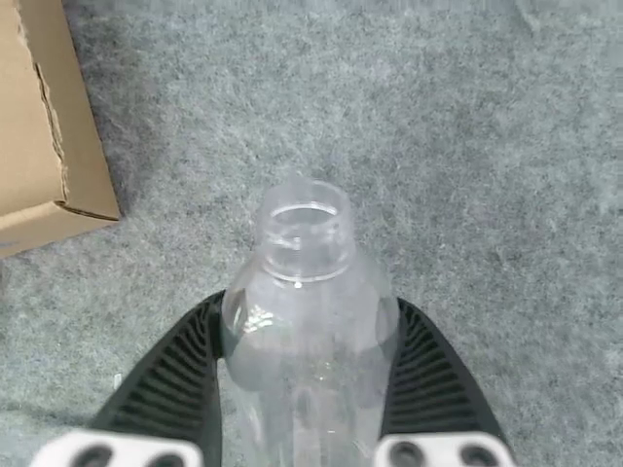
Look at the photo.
The direct distance between the cardboard box @ (39, 127) and the spot at (390, 29) works out to 181 mm.
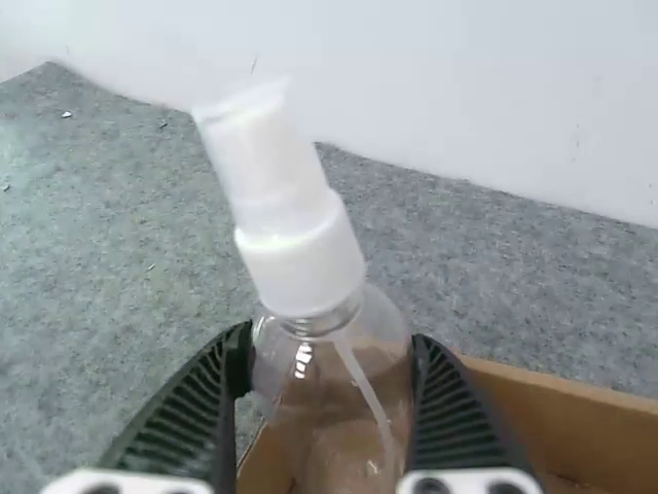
The direct distance between the pale wall @ (463, 82) and the spot at (329, 115) works out to 101 mm.
